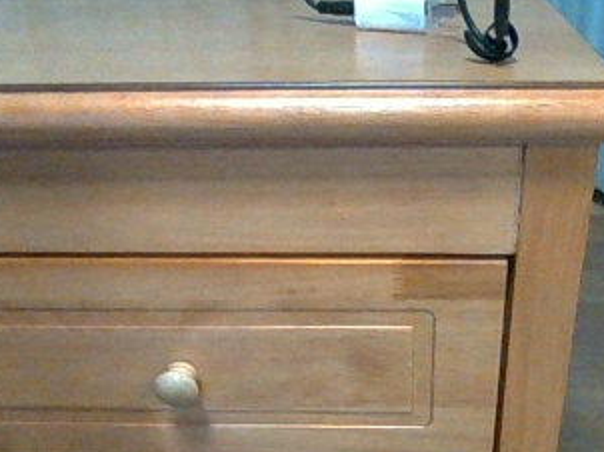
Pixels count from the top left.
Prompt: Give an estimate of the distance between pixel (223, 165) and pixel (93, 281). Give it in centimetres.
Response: Best guess: 10.6 centimetres.

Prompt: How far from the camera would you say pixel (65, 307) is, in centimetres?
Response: I'd estimate 46.1 centimetres.

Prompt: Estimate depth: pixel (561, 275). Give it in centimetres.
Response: Close to 41.7 centimetres.

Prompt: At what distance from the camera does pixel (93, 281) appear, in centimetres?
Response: Depth: 45.2 centimetres.

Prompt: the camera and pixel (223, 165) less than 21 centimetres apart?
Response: No

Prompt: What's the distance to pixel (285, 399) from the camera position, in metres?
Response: I'd estimate 0.473 metres.

